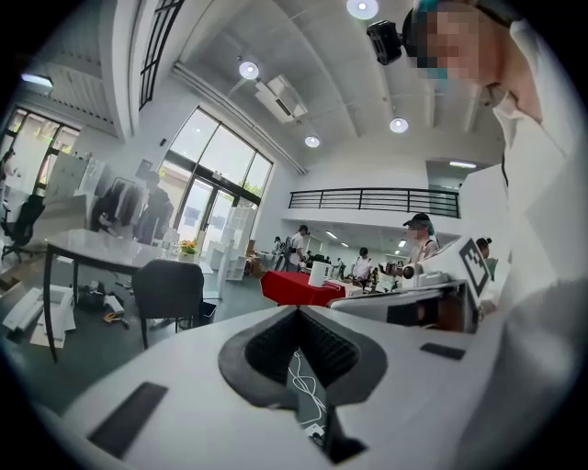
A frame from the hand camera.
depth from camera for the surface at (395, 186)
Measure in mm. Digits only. 3761
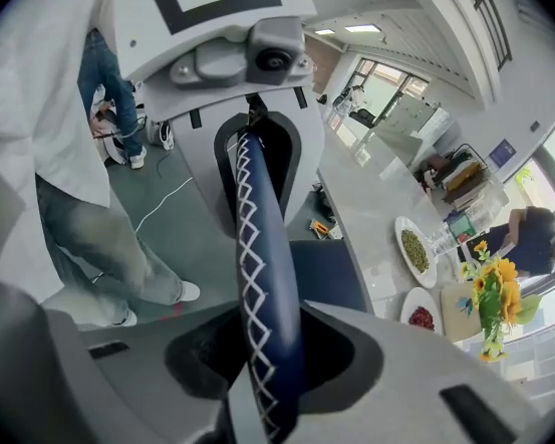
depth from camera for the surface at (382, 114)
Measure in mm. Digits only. 3245
